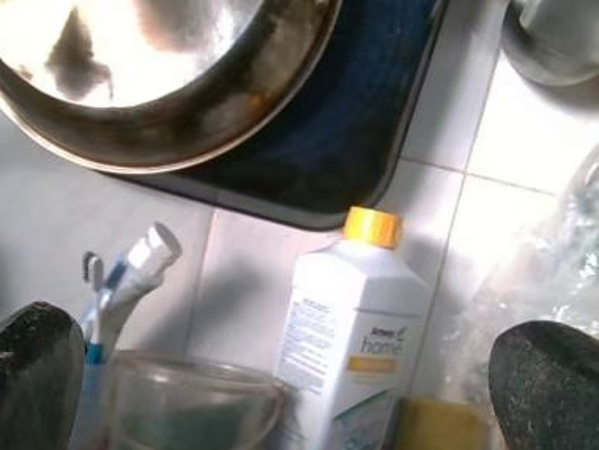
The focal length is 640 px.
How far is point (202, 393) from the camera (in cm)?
41.1
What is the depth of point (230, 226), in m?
0.507
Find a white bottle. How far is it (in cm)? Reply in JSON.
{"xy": [357, 305], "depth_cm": 41.7}
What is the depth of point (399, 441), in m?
0.519
